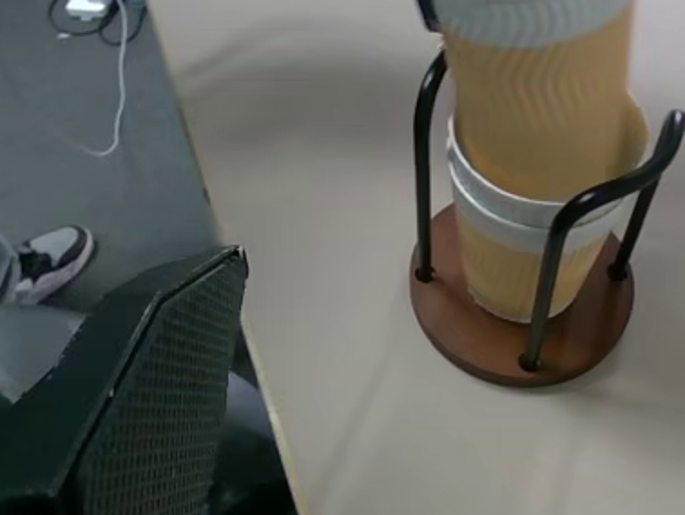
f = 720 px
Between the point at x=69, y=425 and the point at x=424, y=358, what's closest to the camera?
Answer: point at x=69, y=425
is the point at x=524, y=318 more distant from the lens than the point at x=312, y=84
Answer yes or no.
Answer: No
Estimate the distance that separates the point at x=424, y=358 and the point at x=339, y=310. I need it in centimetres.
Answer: 5
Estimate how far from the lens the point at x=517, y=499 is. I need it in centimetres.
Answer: 28
